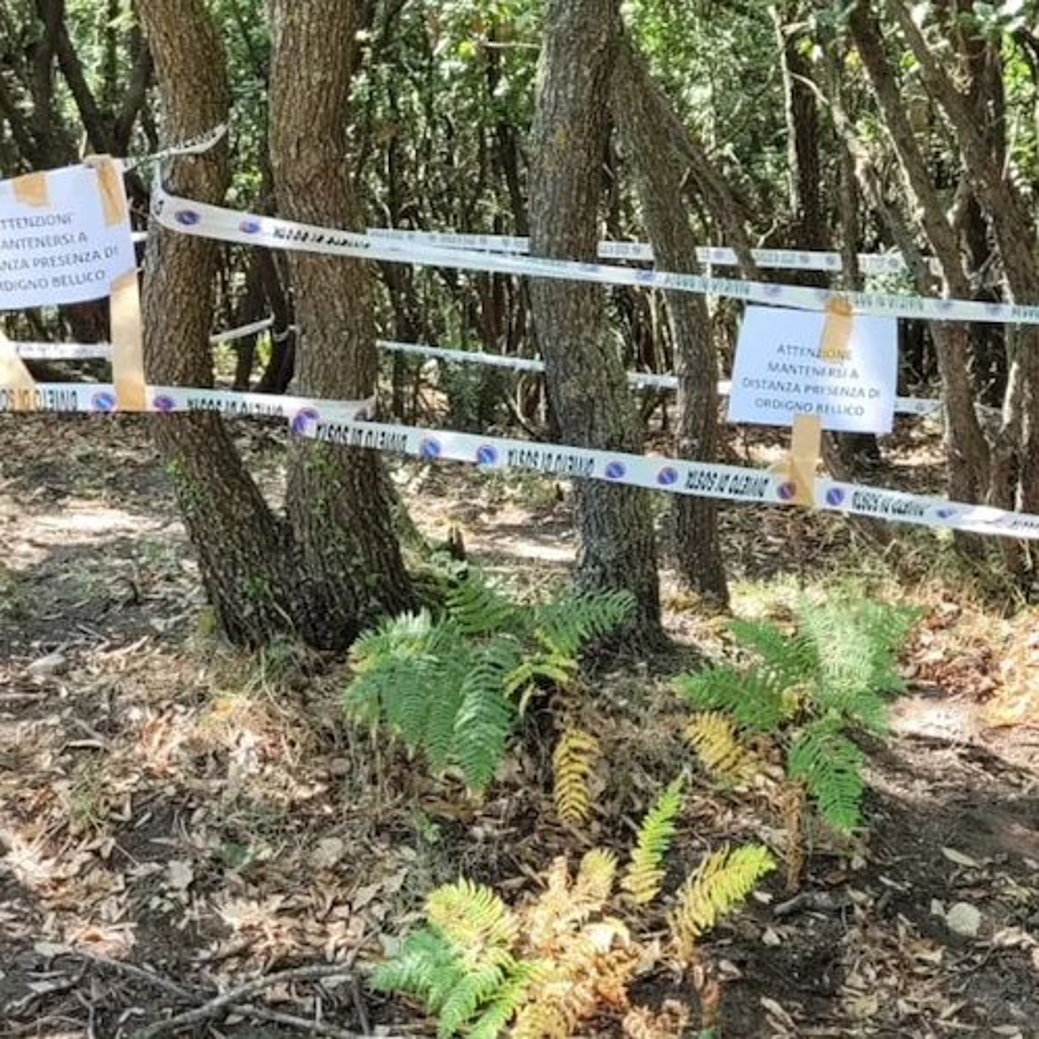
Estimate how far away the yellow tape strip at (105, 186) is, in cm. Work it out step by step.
Opposite edges: (96, 155), (119, 222)
Real size ≈ 21.3 cm
Apparent size = √((119 - 96)² + (222 - 155)²) = 71 px
Focal length ≈ 1310 px
Depth = focal length · real size / apparent size = 1310 · 21.3 / 71 = 393.0 cm
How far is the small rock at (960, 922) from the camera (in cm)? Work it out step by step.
Opposite edges: (944, 919), (981, 919)
Real size ≈ 10.0 cm
Apparent size = 981 - 944 = 37 px
Depth = focal length · real size / apparent size = 1310 · 10.0 / 37 = 354.1 cm
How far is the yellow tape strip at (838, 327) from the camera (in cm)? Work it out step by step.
Opposite edges: (841, 294), (832, 361)
Real size ≈ 20.4 cm
Apparent size = √((841 - 832)² + (361 - 294)²) = 68 px
Depth = focal length · real size / apparent size = 1310 · 20.4 / 68 = 393.0 cm
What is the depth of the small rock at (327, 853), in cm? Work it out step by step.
Opposite edges: (311, 853), (345, 853)
Real size ≈ 9.2 cm
Apparent size = 345 - 311 = 34 px
Depth = focal length · real size / apparent size = 1310 · 9.2 / 34 = 354.5 cm
